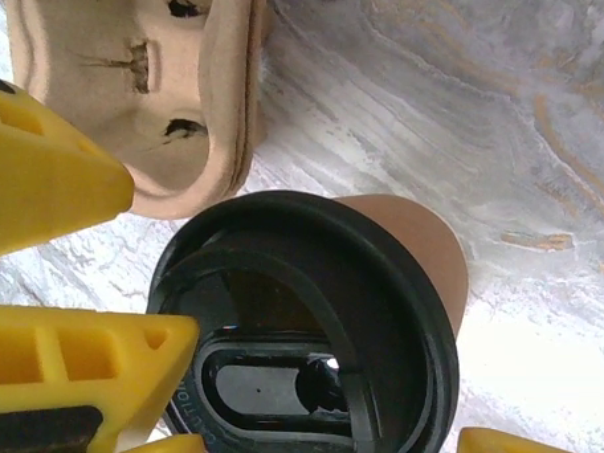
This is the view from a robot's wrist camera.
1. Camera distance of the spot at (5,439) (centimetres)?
It's 6.7 cm away.
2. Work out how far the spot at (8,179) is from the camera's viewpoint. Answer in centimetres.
Roughly 12.6 cm.
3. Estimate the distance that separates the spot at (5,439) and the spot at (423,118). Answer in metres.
That's roughly 0.167 m.
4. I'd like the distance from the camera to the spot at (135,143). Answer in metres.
About 0.222 m.
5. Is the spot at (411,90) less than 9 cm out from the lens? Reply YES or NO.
NO
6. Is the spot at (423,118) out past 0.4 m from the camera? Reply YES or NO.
NO
